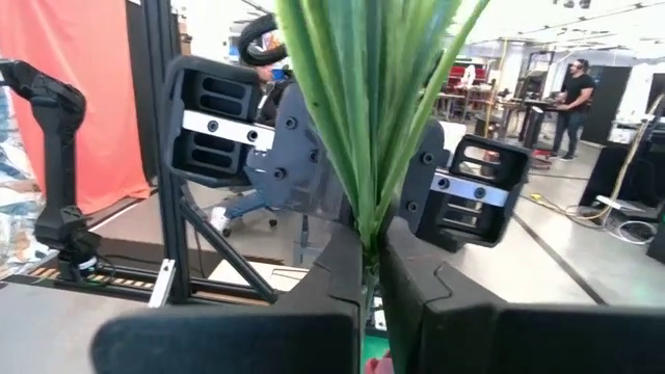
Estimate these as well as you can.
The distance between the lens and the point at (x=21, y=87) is 0.54 m.
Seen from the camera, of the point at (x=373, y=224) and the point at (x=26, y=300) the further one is the point at (x=26, y=300).
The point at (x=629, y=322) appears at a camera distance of 0.03 m.
